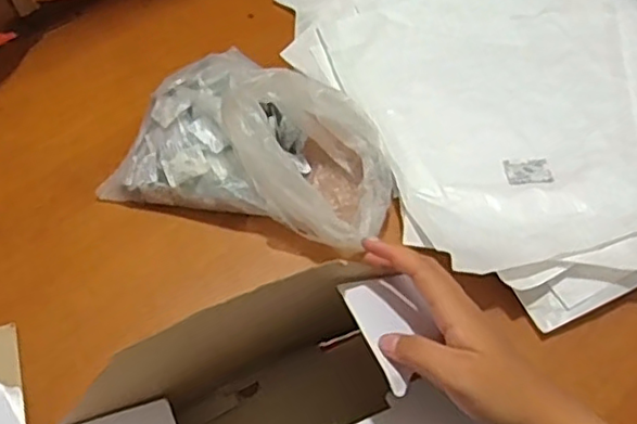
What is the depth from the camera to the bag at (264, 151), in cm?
63.2
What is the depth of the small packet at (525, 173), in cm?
62.7
